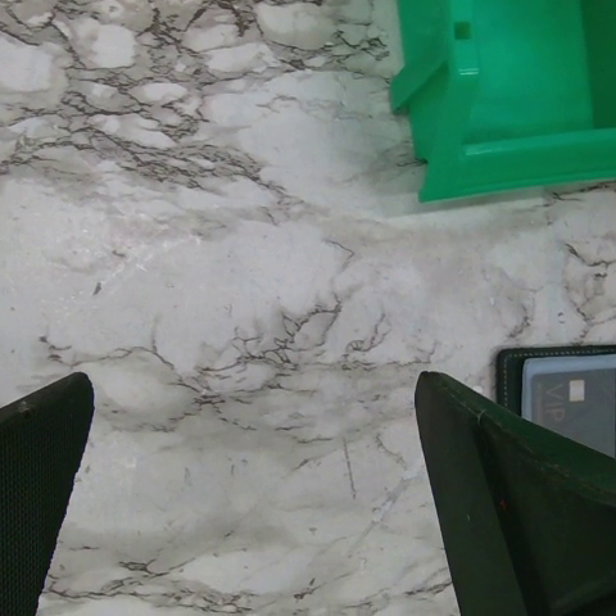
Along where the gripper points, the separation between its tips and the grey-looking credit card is 0.071 meters.
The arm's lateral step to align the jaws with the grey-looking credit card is 0.164 meters to the right.
